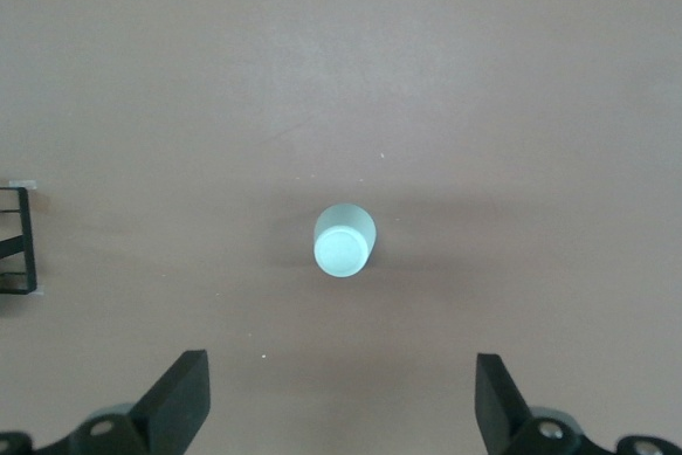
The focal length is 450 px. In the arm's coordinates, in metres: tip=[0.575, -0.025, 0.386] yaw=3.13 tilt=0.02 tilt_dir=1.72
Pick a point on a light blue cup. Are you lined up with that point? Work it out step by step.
Light blue cup: at (344, 229)
Where the gripper would land: (364, 205)
Error right in the picture ≈ -0.019 m
Error up in the picture ≈ -0.012 m
Picture right, in the arm's axes = (cos(yaw), sin(yaw)) = (cos(3.13), sin(3.13)) = (-1.000, 0.012)
Picture up, in the arm's axes = (-sin(yaw), cos(yaw)) = (-0.012, -1.000)
Move = error right * picture right + error up * picture up = -0.019 * (-1.000, 0.012) + (-0.012) * (-0.012, -1.000) = (0.019, 0.012) m
Target = tip + move = (0.575, -0.025) + (0.019, 0.012) = (0.594, -0.013) m
Length of the move = sqrt(0.019^2 + 0.012^2) = 0.022 m
Lined up (within 0.02 m)? 0.022 >= 0.02, so no
